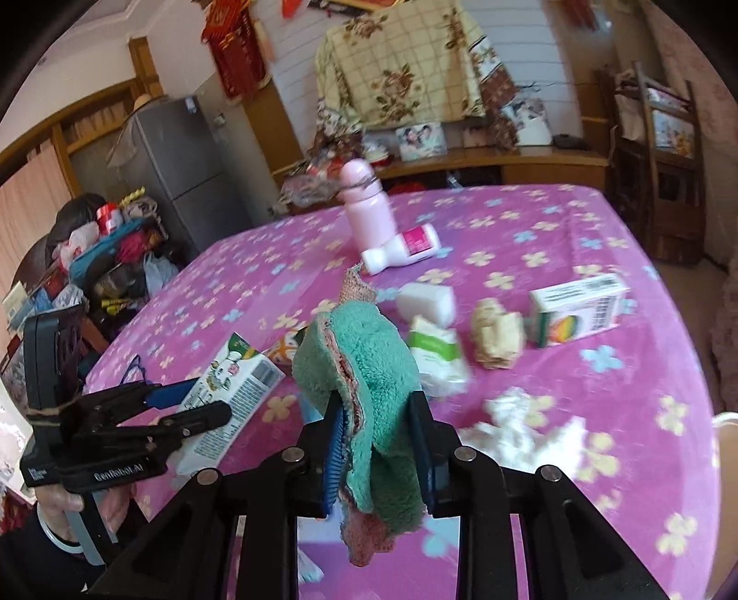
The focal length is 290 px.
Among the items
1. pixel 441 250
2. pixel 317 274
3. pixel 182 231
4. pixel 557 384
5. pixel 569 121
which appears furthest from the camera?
pixel 182 231

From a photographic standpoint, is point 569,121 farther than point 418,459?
Yes

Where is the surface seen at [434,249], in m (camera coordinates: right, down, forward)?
(0.095, -0.075, 0.406)

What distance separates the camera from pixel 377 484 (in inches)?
3.76

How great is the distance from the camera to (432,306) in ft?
0.931

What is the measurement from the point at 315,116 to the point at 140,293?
1.512 metres

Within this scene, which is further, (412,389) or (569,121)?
(569,121)

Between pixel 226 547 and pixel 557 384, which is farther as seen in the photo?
pixel 557 384

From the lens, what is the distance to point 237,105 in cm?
162.8

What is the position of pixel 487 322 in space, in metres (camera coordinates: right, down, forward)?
(0.103, 0.018, 0.233)

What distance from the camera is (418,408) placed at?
10.2 cm

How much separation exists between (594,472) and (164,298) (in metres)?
1.158

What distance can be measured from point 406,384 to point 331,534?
0.430 feet

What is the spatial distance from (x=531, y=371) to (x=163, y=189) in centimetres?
190.1

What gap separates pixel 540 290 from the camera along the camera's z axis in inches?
8.84

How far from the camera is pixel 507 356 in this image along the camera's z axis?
0.707ft

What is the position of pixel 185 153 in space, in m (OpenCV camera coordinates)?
(-1.197, -0.999, 1.420)

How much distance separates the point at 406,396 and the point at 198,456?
0.534 ft

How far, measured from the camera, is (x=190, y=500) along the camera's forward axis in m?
0.051

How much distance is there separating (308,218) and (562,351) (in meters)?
0.804

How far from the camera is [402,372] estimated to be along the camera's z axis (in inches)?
4.74

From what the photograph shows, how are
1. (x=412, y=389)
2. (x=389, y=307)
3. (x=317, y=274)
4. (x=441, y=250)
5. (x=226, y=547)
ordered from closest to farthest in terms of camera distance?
1. (x=226, y=547)
2. (x=412, y=389)
3. (x=389, y=307)
4. (x=441, y=250)
5. (x=317, y=274)

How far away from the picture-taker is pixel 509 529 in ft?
0.141
